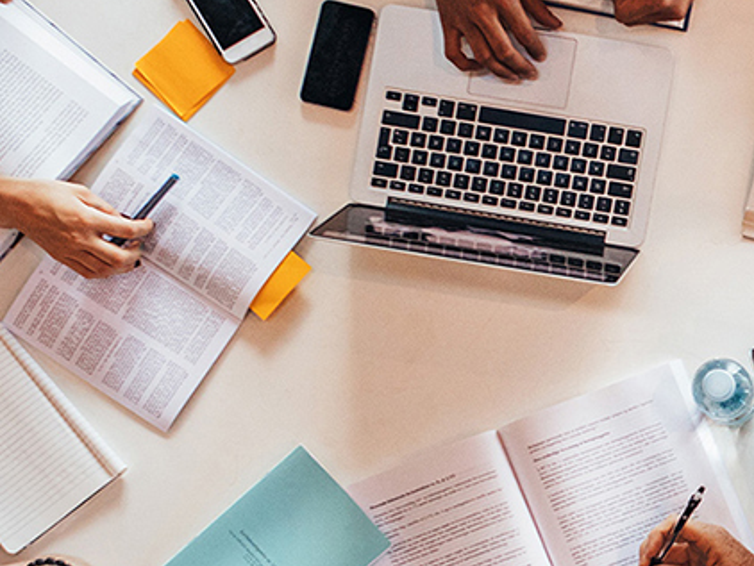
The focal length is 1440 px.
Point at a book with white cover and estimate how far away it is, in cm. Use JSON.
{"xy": [536, 556], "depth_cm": 155.1}
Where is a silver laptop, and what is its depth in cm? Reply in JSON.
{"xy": [506, 152], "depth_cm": 152.2}
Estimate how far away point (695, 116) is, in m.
1.536
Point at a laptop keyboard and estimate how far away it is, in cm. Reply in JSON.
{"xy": [506, 161], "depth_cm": 152.3}
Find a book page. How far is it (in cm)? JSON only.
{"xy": [619, 506], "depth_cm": 154.6}
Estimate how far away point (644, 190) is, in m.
1.518
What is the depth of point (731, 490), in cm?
154.1
